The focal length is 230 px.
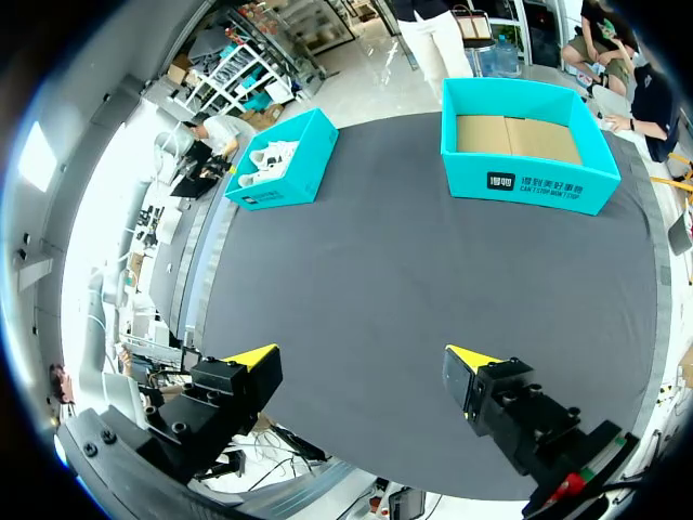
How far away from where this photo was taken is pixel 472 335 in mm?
374

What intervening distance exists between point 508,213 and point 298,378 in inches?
24.55

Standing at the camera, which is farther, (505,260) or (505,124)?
(505,124)

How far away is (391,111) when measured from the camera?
1.787 meters

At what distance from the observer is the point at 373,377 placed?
0.434 m

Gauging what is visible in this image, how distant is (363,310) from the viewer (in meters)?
0.488

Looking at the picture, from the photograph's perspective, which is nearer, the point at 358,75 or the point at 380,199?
the point at 380,199

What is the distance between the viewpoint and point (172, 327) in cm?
101.8

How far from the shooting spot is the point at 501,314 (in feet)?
1.177

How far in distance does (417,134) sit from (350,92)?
2.434 metres

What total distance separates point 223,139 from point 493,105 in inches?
67.97

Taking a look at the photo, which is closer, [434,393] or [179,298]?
[434,393]

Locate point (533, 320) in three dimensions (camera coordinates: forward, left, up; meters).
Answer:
(0.327, -0.313, -0.099)

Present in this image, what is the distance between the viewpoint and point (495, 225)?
0.406 meters

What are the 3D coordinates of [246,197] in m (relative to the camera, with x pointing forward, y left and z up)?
(0.701, 0.413, 0.242)

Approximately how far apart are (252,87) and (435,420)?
4132mm

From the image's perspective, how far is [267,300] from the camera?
2.071 feet
